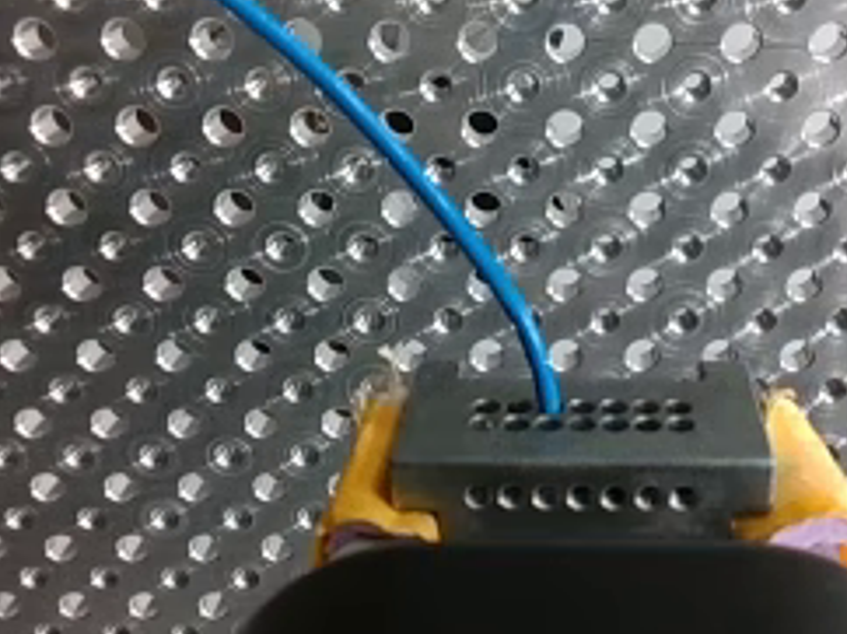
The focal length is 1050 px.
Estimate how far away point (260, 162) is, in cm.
25.2
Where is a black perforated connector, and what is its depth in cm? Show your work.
Pixel: (638, 467)
Edges: (393, 453), (768, 453)
Size in the image = 768 - 393 = 375 px
Real size ≈ 3.9 cm
Depth = focal length * real size / size in the image = 1050 * 3.9 / 375 = 10.9 cm
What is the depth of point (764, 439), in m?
0.113
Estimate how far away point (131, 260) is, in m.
0.261
